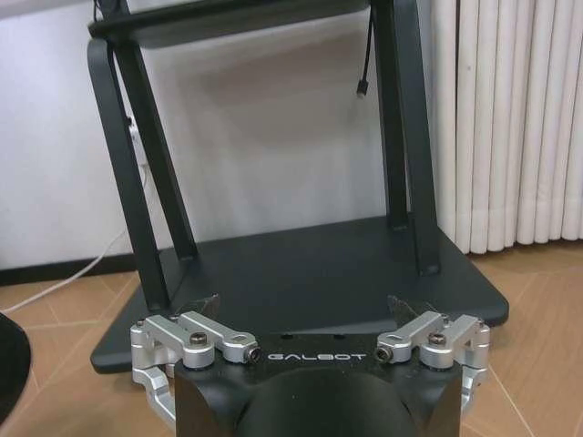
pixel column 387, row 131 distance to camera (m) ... 0.770
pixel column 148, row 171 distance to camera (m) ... 0.943
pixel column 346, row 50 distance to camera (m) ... 0.813
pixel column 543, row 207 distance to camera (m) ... 0.771
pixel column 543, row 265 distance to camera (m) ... 0.770
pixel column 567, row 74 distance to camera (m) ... 0.671
